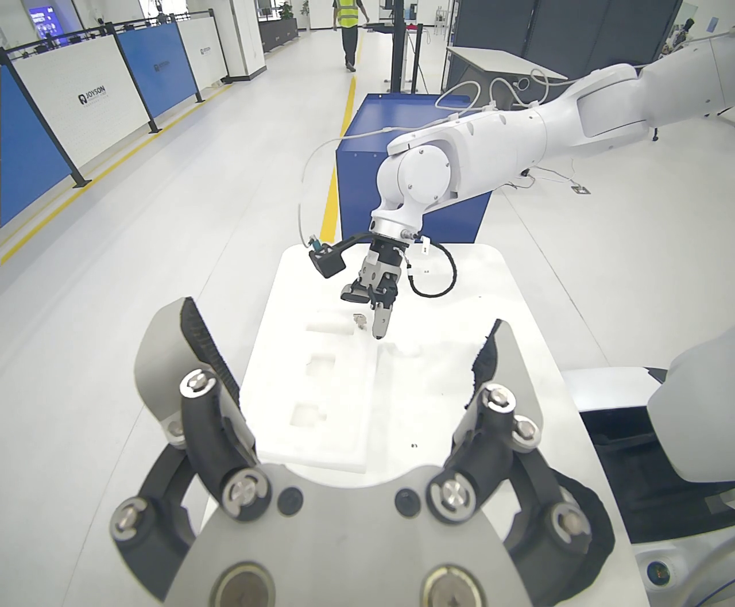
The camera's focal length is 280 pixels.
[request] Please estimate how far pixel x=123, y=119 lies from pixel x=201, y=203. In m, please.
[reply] 2.14 meters
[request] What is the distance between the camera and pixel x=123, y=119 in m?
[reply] 2.95 meters
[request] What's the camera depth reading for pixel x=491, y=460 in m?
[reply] 0.07 meters
